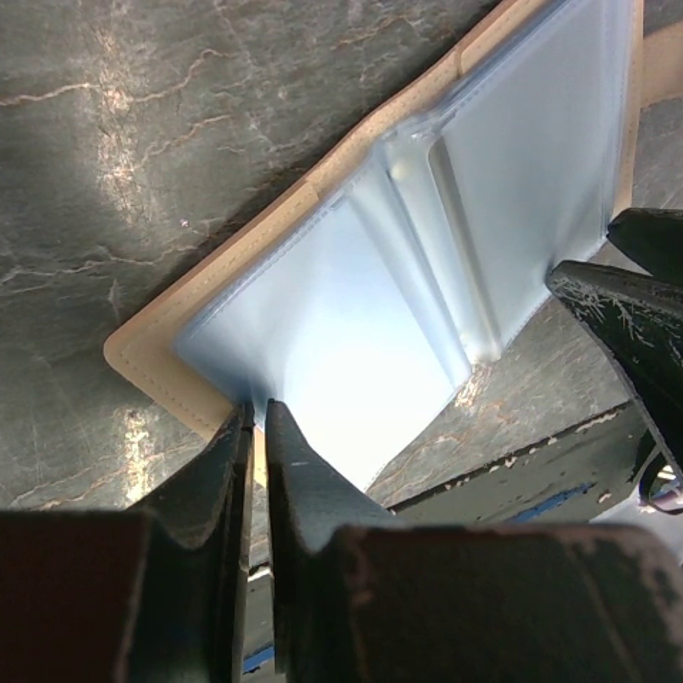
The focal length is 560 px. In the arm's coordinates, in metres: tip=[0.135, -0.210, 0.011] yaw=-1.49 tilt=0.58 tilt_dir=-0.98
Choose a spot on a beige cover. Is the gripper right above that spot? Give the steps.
Beige cover: at (678, 50)
Spot straight below the gripper: (254, 413)
Gap right in the image ≈ 0.138 m
Gap up in the image ≈ 0.081 m
Image right, in the arm's axes = (cos(yaw), sin(yaw)) = (cos(-1.49), sin(-1.49)) = (0.081, -0.997)
Image up, in the arm's axes = (-sin(yaw), cos(yaw)) = (0.997, 0.081)
Move = gap right × image right + gap up × image up = 0.138 × (0.081, -0.997) + 0.081 × (0.997, 0.081) = (0.092, -0.131) m
Goal = tip + move = (0.135, -0.210) + (0.092, -0.131) = (0.227, -0.341) m
Length of the move = √(0.092² + (-0.131)²) = 0.160 m
Lined up (within 0.02 m)? 0.160 ≥ 0.02, so no
